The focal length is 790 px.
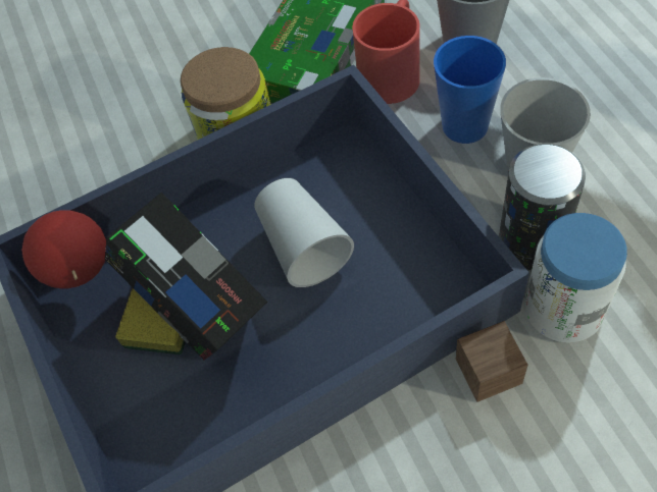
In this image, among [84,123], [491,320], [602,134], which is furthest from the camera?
[84,123]

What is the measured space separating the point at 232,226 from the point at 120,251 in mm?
177

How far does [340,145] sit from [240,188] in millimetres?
119

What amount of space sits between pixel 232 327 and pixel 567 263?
0.284 m

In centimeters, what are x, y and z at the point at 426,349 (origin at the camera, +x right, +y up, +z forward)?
(8.6, -9.1, 68.6)

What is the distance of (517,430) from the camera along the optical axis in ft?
2.236

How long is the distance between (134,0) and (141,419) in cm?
56.4

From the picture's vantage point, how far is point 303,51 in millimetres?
896

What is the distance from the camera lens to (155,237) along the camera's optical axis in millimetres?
671

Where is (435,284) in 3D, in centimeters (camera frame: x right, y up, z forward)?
(10.4, -3.8, 76.2)

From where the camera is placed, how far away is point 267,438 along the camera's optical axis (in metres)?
0.646

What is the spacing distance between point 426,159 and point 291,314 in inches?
7.80

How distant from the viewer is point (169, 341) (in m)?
0.732

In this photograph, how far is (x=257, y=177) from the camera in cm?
85.1

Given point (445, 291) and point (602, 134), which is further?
point (602, 134)

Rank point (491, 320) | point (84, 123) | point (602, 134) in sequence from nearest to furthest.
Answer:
point (491, 320), point (602, 134), point (84, 123)

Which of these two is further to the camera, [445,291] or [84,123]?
[84,123]

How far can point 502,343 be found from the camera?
67.7 centimetres

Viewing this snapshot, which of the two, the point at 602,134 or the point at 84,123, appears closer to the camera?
the point at 602,134

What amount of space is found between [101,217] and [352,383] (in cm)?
31.4

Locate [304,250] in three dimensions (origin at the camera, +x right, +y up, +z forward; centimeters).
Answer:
(-2.2, -0.4, 71.6)

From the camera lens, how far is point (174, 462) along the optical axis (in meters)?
0.697

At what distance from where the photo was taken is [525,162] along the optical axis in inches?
26.81
